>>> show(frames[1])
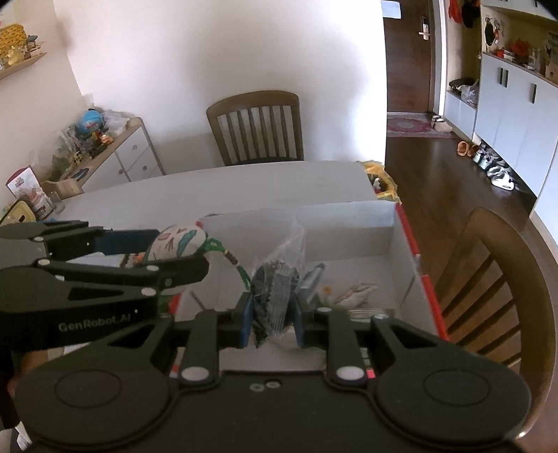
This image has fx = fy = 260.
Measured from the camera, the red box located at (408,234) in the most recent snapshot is 28.5cm away.
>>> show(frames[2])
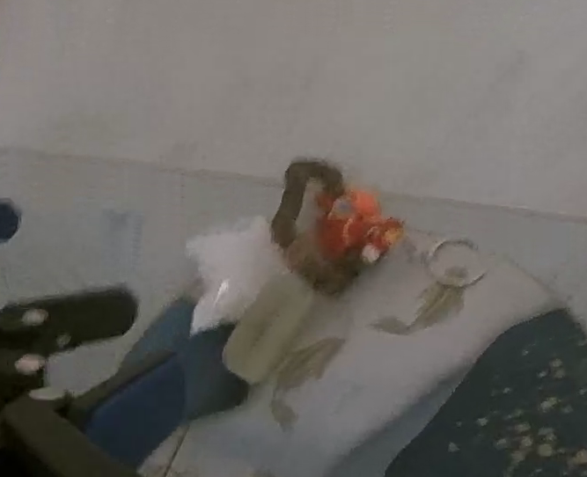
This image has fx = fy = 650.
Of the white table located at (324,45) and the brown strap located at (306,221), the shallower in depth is the brown strap.
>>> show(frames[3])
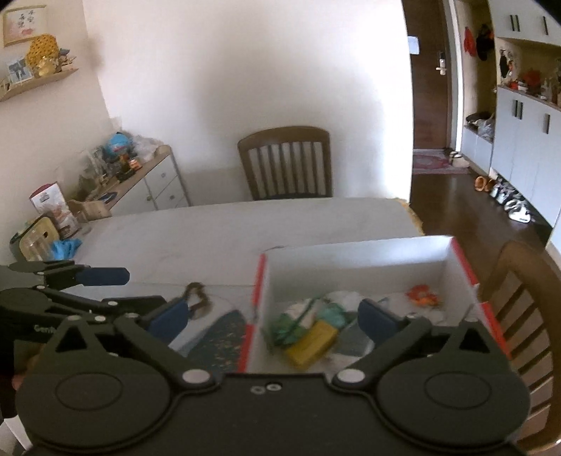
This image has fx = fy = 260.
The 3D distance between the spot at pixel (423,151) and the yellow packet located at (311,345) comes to 302.1cm.
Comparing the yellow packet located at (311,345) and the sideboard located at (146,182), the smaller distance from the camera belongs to the yellow packet.
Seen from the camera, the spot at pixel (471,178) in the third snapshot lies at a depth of 210.3cm.
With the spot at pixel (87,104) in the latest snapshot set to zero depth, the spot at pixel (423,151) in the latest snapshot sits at 160.3cm.
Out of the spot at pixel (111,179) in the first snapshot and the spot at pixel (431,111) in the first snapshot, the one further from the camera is the spot at pixel (431,111) in the first snapshot.
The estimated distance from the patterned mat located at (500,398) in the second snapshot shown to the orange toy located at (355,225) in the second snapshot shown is 10.8cm.
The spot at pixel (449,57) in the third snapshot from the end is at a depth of 188.5cm.
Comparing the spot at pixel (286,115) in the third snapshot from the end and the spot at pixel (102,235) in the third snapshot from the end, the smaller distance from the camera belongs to the spot at pixel (102,235) in the third snapshot from the end.
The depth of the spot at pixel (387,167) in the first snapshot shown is 189.6cm.
